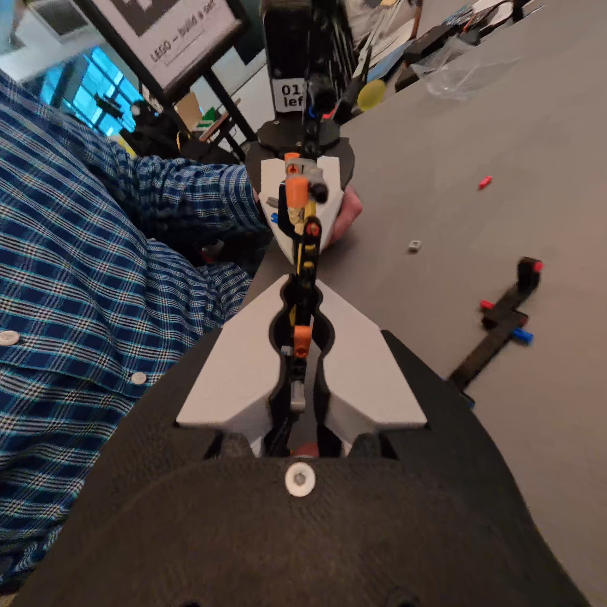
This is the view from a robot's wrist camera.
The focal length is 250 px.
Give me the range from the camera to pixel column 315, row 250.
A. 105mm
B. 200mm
A.
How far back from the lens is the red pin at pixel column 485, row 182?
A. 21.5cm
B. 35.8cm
A.
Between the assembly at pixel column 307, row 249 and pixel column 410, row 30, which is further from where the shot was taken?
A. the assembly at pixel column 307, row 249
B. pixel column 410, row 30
B.
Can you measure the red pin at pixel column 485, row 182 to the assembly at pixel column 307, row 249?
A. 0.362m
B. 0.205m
B.
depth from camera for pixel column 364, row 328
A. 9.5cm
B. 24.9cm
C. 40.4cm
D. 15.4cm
A.
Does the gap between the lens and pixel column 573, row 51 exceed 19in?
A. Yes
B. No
B.
